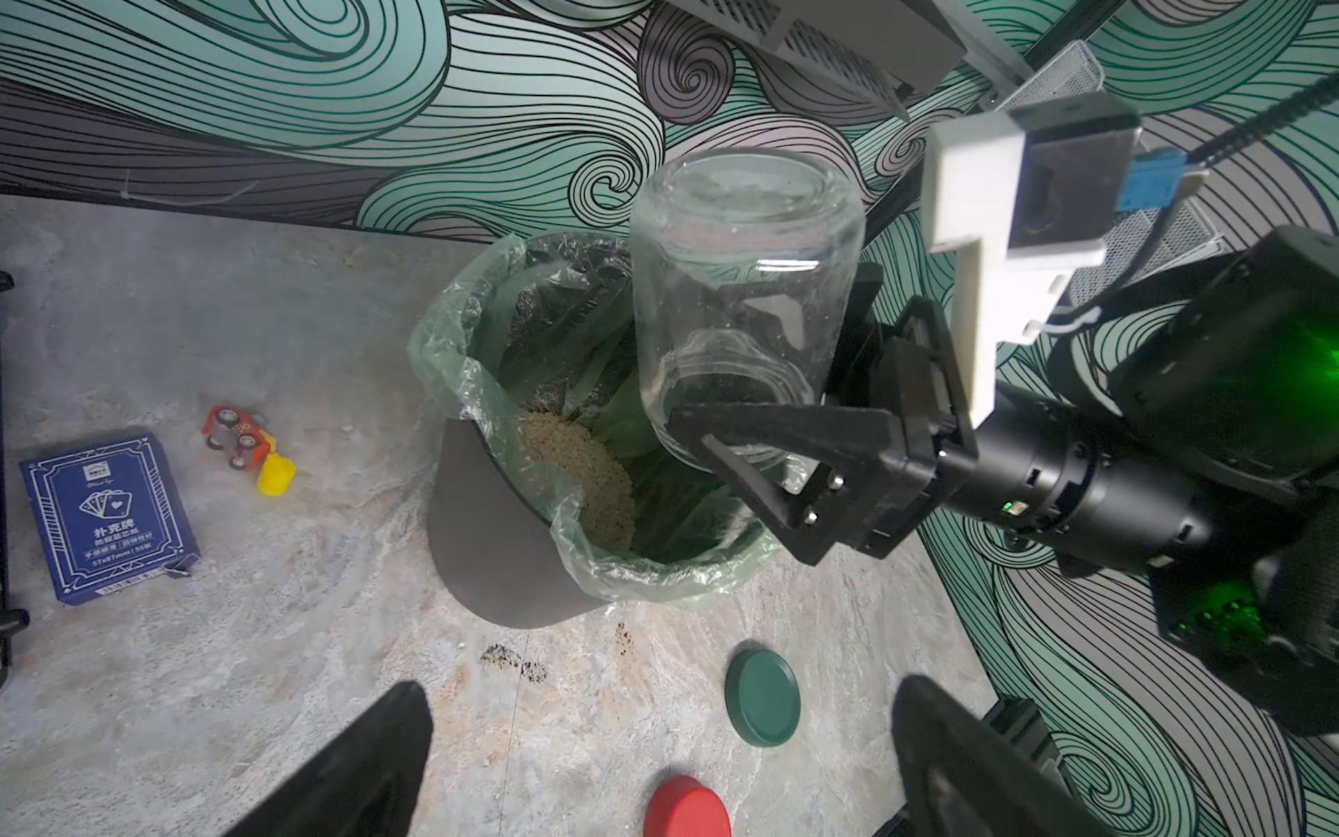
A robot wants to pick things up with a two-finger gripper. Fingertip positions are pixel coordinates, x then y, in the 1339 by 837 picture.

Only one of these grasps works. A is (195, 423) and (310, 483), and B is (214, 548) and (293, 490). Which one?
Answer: A

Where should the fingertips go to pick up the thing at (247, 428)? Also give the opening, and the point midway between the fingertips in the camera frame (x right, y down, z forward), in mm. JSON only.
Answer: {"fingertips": [[214, 474], [292, 440]], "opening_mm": 51, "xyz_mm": [-311, 21, 359]}

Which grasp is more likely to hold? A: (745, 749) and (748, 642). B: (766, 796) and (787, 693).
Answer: A

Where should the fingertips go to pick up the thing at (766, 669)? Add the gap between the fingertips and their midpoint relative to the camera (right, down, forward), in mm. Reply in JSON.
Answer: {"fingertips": [[748, 646], [774, 749]], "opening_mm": 90, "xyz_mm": [102, 257, 480]}

